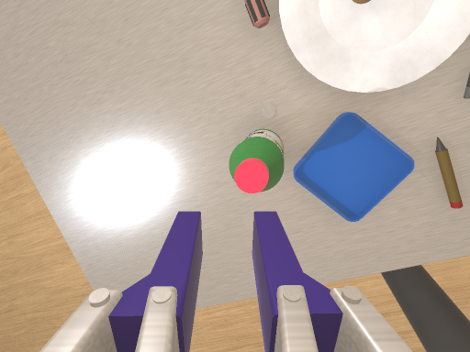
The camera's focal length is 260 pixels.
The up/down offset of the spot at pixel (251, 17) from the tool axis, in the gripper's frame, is 12 centimeters up.
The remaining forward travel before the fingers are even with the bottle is 12 centimeters.
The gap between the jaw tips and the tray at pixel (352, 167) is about 29 centimeters.
